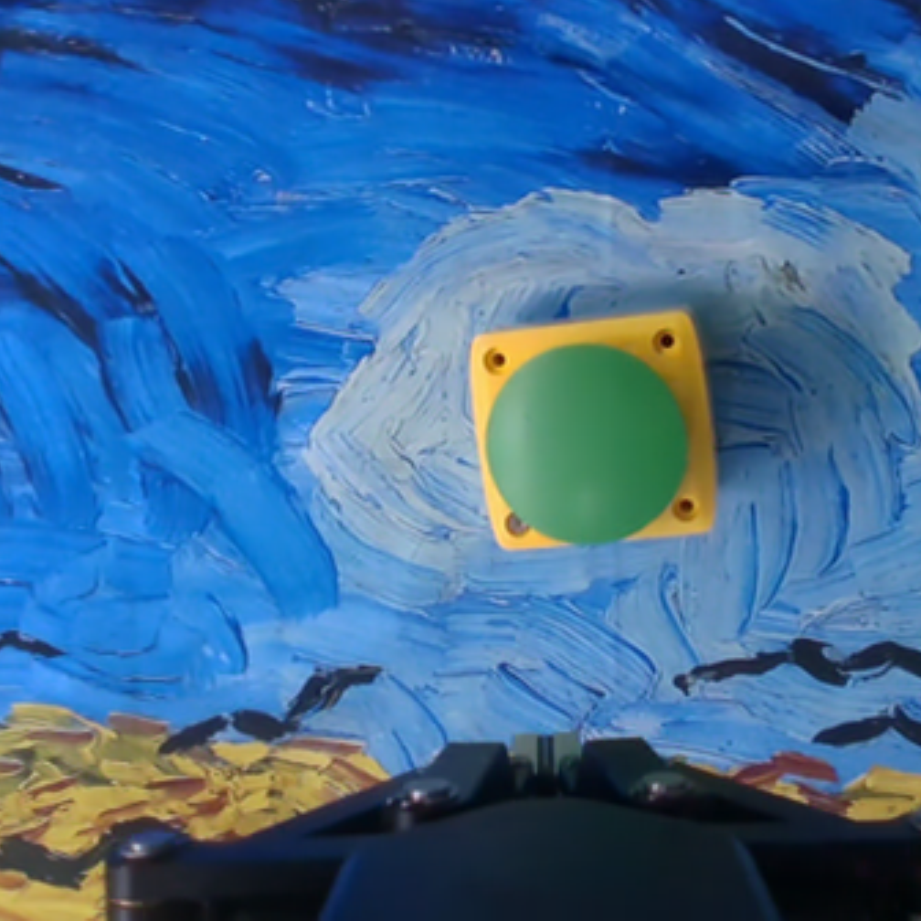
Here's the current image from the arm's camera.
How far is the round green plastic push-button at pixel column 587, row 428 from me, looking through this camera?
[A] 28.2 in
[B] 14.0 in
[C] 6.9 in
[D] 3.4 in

B

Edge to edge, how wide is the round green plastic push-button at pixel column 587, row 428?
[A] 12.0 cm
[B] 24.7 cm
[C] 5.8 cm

C

